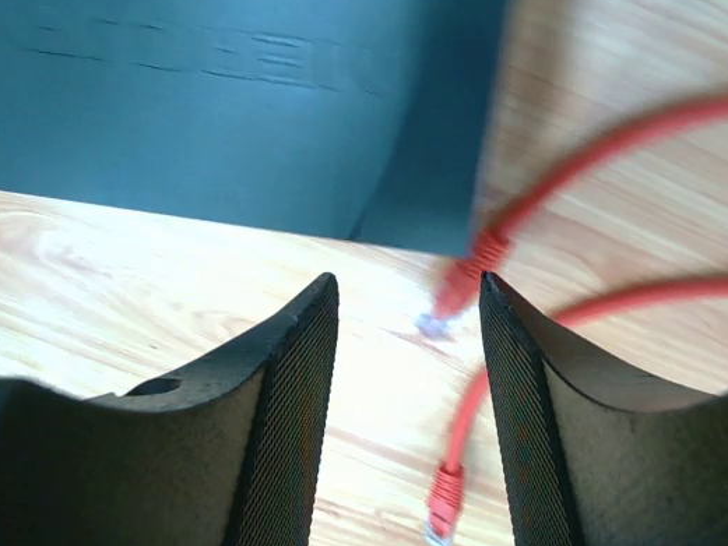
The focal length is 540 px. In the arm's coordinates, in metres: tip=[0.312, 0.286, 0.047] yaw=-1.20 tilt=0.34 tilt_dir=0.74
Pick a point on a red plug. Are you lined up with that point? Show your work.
Red plug: at (454, 291)
Where the gripper would land: (421, 227)
Error right in the image: about 0.013 m
Error up in the image: about -0.017 m
Image right, in the arm's axes = (cos(yaw), sin(yaw)) = (cos(-1.20), sin(-1.20)) = (0.362, -0.932)
Image up, in the arm's axes = (-sin(yaw), cos(yaw)) = (0.932, 0.362)
Move = error right * image right + error up * image up = 0.013 * (0.362, -0.932) + (-0.017) * (0.932, 0.362) = (-0.011, -0.018) m
New position = tip + move = (0.312, 0.286) + (-0.011, -0.018) = (0.301, 0.268) m
Length of the move = sqrt((-0.011)^2 + (-0.018)^2) = 0.021 m
Lined up (within 0.02 m)? 0.021 >= 0.02, so no
